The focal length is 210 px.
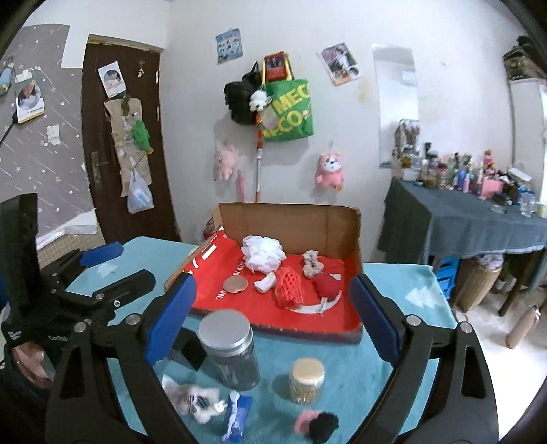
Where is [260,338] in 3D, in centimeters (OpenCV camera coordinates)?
(-1.9, 20.2, 31.2)

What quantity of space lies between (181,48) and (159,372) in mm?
2110

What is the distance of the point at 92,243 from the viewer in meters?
0.999

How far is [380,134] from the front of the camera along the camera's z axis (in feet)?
3.810

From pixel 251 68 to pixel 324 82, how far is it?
1.732 feet

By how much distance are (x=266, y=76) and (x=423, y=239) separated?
4.140 feet

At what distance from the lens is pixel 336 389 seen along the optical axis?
20.9 cm

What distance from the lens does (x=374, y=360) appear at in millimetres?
241

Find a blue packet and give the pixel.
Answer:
[238, 415]

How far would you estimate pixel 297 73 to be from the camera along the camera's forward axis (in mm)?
1160

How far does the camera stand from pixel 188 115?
1.502 metres

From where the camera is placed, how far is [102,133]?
102.5 centimetres

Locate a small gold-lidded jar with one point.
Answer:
[307, 379]

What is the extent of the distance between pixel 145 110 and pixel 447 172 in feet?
7.376

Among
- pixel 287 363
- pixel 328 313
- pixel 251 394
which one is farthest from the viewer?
pixel 328 313

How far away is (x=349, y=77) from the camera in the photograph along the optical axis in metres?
1.075

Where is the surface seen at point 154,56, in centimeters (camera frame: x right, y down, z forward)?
(-107.4, -148.3, 128.4)

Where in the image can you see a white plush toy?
(195,398)

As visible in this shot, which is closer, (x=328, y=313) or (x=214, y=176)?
(x=328, y=313)

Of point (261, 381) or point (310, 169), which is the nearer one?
point (261, 381)

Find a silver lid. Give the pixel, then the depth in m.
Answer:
(232, 352), 0.177 m
